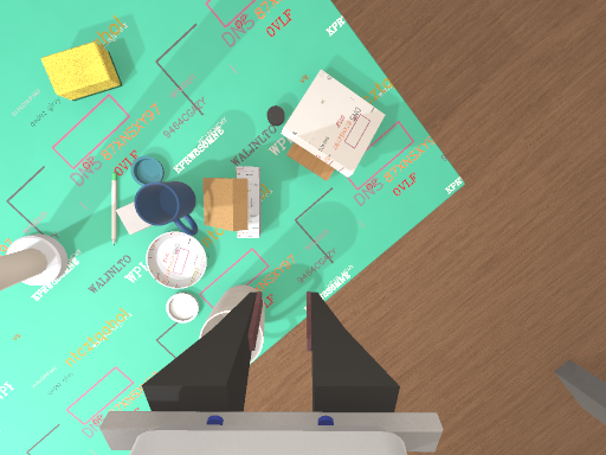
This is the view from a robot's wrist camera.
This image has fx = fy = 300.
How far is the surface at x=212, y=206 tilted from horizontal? 47°
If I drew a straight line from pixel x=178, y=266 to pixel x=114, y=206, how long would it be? 15.0 centimeters
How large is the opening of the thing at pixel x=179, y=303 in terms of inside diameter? 5.0 centimeters
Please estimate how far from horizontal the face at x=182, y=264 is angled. 0°
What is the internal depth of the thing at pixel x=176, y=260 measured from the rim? 1.4 centimeters
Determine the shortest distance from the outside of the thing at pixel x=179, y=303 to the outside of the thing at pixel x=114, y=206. 13.6 centimeters
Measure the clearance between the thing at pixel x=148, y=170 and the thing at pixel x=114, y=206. 2.9 centimeters
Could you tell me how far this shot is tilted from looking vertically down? 10°
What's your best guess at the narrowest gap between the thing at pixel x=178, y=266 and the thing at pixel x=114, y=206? 6.4 centimeters
